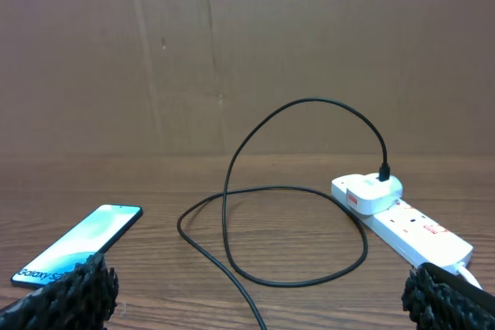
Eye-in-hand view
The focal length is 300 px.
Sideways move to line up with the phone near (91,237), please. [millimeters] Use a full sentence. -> The lateral move that lines the hand up with the phone near (91,237) is 240 millimeters left.
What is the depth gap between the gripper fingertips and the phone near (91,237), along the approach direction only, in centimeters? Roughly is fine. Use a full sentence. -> The approach-axis offset between the TCP and the phone near (91,237) is 25 centimeters.
